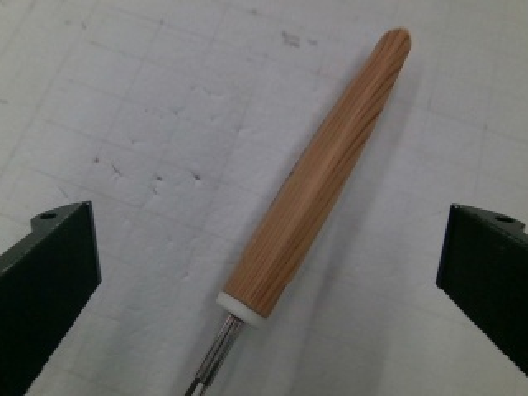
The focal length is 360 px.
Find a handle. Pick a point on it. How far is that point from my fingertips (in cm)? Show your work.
Where the fingertips would meet: pixel (263, 221), depth ≈ 11.4 cm
Handle: pixel (320, 180), depth ≈ 11.9 cm
Forward = object depth - fingertip depth = 11.9 - 11.4 = 0.5 cm
Right of the fingertips ≈ 2.0 cm
Down from the fingertips ≈ -1.3 cm
Straight-line distance = √(forward² + right² + down²) = √(0.5² + 2.0² + (-1.3)²) = 2.4 cm
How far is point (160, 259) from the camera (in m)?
0.129
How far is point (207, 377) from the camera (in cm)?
11.4
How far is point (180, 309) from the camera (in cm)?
12.4
